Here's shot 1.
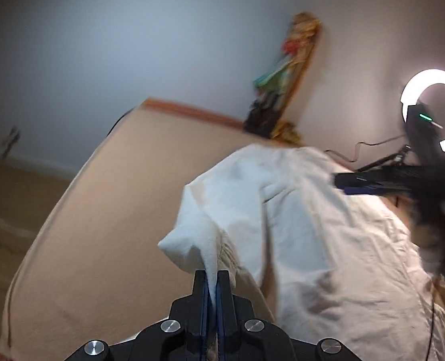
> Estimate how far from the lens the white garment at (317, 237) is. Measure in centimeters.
28.7
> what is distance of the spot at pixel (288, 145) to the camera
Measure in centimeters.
62.6
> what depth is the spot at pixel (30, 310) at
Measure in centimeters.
13.3
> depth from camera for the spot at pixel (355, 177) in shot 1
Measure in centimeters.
25.2
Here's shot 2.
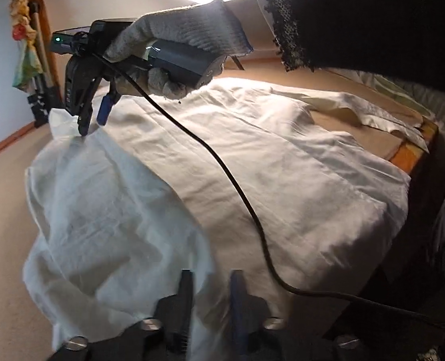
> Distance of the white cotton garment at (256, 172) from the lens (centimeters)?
27.2
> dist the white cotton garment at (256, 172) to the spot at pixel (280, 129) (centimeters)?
10.1
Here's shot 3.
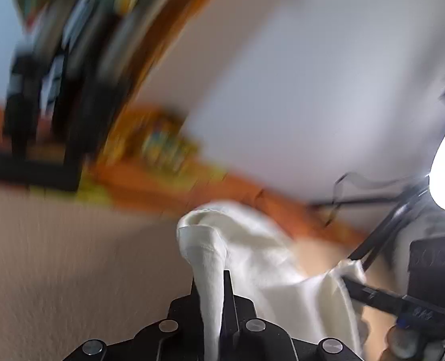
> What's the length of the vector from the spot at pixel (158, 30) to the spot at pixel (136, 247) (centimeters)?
13.9
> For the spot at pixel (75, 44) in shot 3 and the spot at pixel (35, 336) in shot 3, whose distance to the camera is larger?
spot at pixel (75, 44) in shot 3
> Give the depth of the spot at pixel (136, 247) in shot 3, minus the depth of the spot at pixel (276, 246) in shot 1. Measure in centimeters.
-13.1
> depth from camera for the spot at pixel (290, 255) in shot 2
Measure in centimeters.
19.3
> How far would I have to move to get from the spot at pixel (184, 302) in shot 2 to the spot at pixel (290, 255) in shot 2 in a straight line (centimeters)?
13.0
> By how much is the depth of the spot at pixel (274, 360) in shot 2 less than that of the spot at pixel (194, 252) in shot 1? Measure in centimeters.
7.1
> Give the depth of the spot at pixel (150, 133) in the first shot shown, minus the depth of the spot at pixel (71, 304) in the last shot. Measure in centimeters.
33.3
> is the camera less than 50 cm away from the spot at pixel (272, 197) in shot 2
Yes.
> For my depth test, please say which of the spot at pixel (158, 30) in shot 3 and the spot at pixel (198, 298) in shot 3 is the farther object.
spot at pixel (158, 30) in shot 3
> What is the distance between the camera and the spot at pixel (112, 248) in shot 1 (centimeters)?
21.7
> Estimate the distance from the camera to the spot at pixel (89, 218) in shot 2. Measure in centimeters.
19.1
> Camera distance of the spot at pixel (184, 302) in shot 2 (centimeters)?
8.5
